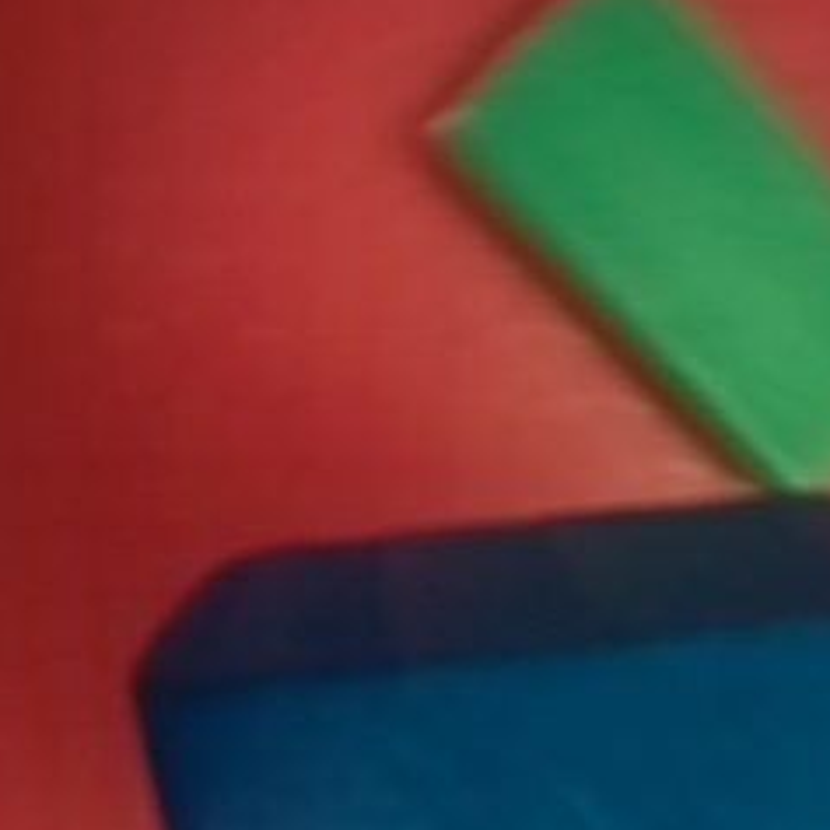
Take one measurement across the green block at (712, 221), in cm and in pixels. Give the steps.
Real span ≈ 2.8 cm
Edge pixels: (611, 318), (801, 137)
Span in pixels = √((801 - 611)² + (318 - 137)²) = 262 px
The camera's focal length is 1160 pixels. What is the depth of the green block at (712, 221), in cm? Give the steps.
Depth = focal length × real span / span in pixels = 1160 × 2.8 / 262 = 12.4 cm
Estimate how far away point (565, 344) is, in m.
0.130
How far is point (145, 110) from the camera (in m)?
0.118
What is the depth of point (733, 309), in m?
0.125
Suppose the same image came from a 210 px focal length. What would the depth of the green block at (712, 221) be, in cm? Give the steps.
Depth = focal length × real span / span in pixels = 210 × 2.8 / 262 = 2.2 cm
